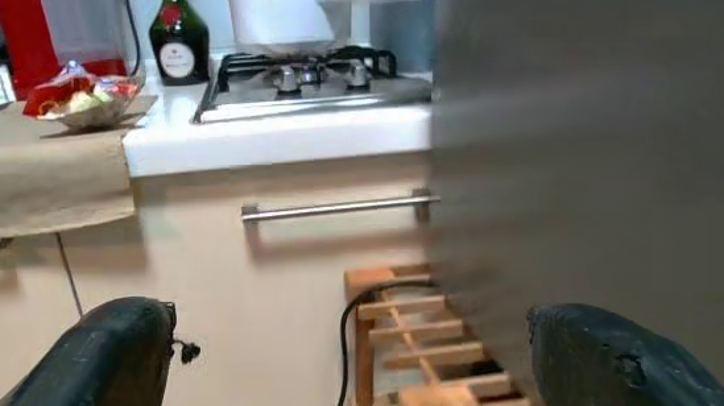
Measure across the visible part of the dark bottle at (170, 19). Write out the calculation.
Physical size ~ 7.6 cm
Edge pixels: (154, 19), (202, 19)
Size in pixels = 202 - 154 = 48 px
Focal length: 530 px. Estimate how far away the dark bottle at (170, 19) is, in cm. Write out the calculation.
Distance = focal length * physical size / size in pixels = 530 * 7.6 / 48 = 83.9 cm
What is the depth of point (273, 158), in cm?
51.4
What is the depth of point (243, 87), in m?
0.66
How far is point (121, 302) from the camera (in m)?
0.09
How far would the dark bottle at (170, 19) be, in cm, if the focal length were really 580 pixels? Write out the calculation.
Distance = focal length * physical size / size in pixels = 580 * 7.6 / 48 = 91.8 cm
